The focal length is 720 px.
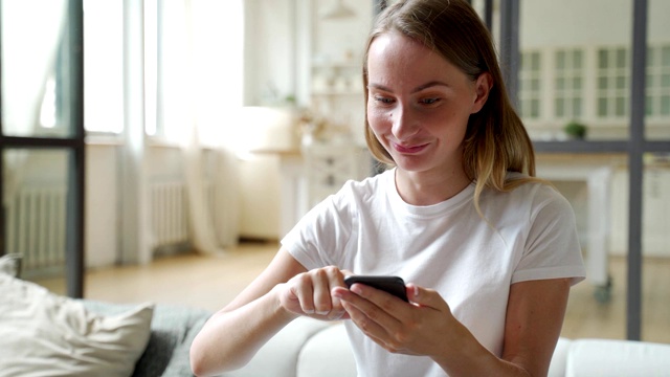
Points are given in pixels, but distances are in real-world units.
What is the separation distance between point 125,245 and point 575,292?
3448 millimetres

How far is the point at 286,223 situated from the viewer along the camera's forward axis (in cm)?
565

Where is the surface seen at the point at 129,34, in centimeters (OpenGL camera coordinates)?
(-149, 112, -524)

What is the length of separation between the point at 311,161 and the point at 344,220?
3.79 metres

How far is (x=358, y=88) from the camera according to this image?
6.75m

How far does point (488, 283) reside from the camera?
94 cm

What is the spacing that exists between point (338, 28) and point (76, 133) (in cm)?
506

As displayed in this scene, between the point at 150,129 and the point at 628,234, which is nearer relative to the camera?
the point at 628,234

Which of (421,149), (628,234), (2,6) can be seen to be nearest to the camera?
(421,149)

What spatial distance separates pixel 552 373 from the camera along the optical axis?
1240mm

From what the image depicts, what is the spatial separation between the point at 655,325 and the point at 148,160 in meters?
4.01

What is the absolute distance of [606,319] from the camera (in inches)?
106

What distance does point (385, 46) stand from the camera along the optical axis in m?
0.94

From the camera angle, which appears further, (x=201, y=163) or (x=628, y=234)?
(x=201, y=163)

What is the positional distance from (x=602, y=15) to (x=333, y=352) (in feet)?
19.7

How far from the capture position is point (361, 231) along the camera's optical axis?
1.05 meters

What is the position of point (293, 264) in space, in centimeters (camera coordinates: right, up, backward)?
(-6, -11, -108)

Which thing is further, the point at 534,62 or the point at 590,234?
the point at 534,62

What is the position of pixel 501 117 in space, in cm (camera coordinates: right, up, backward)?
(24, 10, -102)

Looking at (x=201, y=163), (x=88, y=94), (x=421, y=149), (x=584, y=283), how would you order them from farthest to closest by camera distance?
(x=201, y=163) > (x=88, y=94) > (x=584, y=283) > (x=421, y=149)

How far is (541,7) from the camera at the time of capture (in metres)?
6.61

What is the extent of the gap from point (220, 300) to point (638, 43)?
2.67 m

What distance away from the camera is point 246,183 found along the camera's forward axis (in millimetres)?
6816
